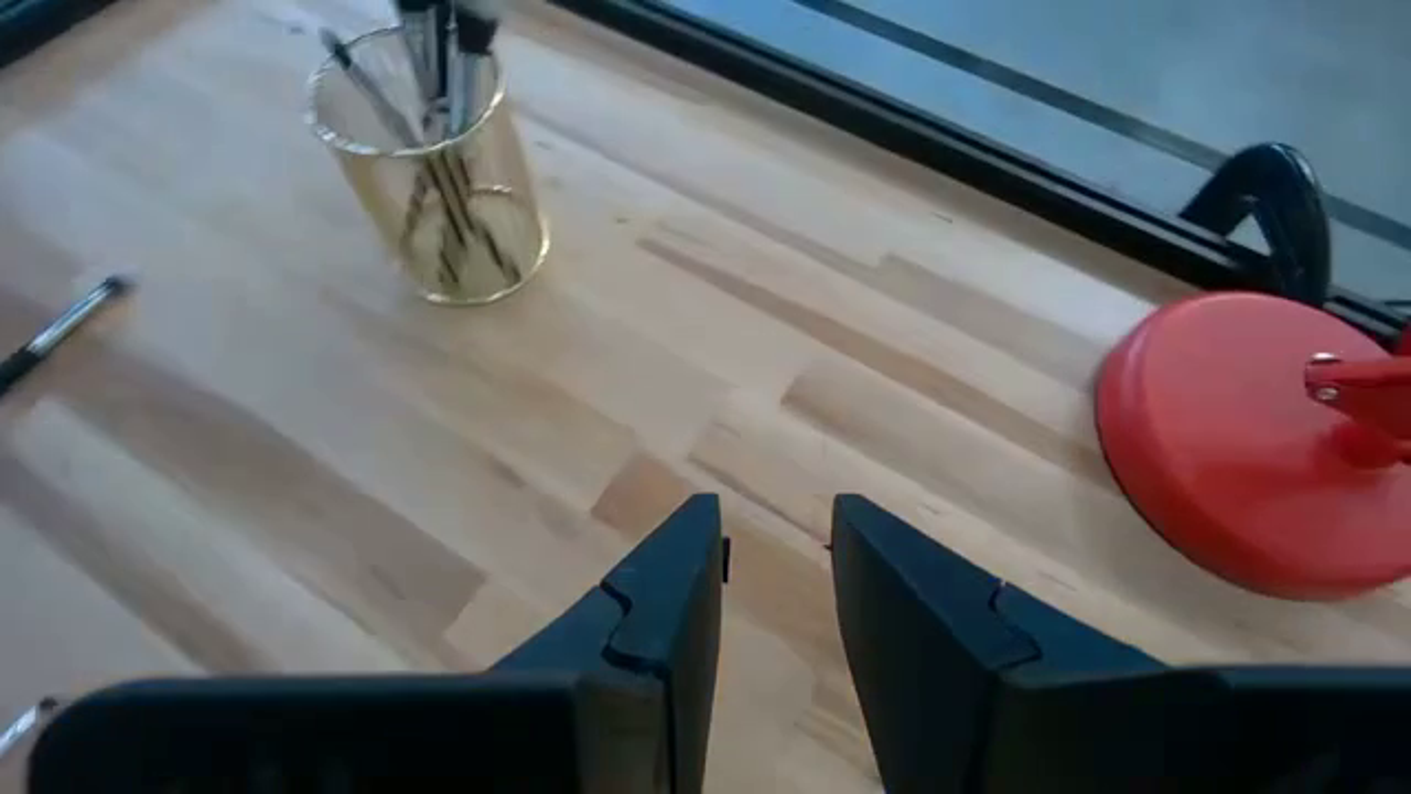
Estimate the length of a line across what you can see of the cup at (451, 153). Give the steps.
Physical size ≈ 7.6 cm
Opposite edges: (364, 208), (510, 117)
Size in pixels = √((510 − 364)² + (208 − 117)²) = 172 px
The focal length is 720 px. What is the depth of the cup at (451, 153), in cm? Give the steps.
Distance = focal length × physical size / size in pixels = 720 × 7.6 / 172 = 31.8 cm
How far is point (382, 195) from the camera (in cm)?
30.1
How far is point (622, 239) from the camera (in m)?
0.39
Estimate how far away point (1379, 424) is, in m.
0.29
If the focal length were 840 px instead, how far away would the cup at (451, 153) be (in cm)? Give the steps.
Distance = focal length × physical size / size in pixels = 840 × 7.6 / 172 = 37.1 cm
